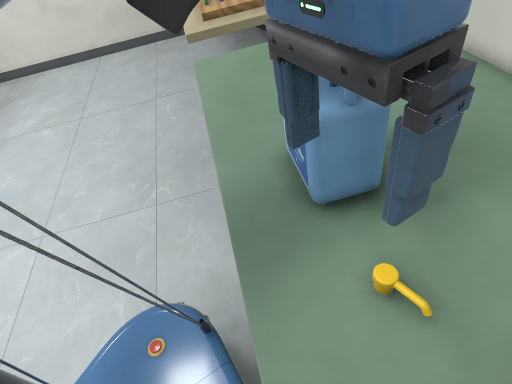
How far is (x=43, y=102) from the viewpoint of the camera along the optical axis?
2.86 meters

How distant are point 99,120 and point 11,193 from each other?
31.12 inches

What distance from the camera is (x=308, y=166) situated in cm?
47.7

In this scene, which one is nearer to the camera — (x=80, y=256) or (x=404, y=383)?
(x=404, y=383)

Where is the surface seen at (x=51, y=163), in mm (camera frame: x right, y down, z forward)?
(-1359, -189, 2133)

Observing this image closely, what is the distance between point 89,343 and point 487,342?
1.29m

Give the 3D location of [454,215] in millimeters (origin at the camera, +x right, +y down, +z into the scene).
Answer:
(287, 34, 464)

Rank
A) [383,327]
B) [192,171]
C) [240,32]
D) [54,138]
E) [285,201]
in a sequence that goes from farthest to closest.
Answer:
[240,32], [54,138], [192,171], [285,201], [383,327]

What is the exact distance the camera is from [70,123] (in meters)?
2.49

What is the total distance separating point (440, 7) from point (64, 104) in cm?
321.3

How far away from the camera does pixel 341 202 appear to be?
0.52 meters

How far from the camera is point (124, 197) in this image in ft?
5.79

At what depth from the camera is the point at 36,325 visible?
1300 mm

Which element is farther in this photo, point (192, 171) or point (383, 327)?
point (192, 171)

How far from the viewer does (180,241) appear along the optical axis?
4.853 ft

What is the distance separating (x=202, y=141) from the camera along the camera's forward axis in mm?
2014

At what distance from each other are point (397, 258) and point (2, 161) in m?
2.71

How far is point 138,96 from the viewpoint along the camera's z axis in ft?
8.59

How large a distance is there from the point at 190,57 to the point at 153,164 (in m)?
1.54

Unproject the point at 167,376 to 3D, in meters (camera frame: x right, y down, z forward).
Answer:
(-0.227, 0.473, 0.823)

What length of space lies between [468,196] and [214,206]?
1236mm

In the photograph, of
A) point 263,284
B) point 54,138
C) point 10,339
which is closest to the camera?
point 263,284

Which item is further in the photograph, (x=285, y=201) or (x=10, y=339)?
(x=10, y=339)
